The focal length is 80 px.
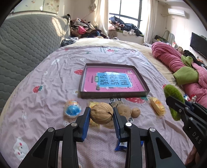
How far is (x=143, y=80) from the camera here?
0.37m

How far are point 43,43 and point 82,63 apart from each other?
599 millimetres

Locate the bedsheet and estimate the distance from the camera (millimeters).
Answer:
(39,110), 227 millimeters

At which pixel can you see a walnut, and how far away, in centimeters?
(101, 113), 10.0 centimeters

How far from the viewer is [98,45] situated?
3.069 ft

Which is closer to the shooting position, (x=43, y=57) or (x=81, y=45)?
(x=43, y=57)

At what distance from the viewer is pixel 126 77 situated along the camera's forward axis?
1.383 feet

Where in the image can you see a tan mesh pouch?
(125,110)

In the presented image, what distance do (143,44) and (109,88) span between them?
9.533 ft

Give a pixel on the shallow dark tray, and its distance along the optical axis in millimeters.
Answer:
[114,95], 310 millimeters

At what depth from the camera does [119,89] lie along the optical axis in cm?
35.2

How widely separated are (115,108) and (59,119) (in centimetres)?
20.1

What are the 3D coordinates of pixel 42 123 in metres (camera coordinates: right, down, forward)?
(-0.199, 0.115, 0.194)

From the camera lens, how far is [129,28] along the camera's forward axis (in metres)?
2.10

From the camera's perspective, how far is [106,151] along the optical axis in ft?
0.53

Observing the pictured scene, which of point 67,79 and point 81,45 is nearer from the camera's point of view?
point 67,79

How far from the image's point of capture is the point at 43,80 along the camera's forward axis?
13.87 inches

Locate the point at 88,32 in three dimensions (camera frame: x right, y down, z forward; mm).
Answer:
(-302, -1269, 1463)

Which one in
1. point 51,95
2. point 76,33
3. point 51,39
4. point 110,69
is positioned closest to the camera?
point 51,95

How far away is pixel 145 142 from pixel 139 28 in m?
3.89

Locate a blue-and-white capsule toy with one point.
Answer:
(72,108)

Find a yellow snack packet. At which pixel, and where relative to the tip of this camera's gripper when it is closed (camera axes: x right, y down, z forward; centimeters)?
(157,106), offset (21.6, 3.4, 12.3)

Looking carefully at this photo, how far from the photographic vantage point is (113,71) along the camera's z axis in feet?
1.50
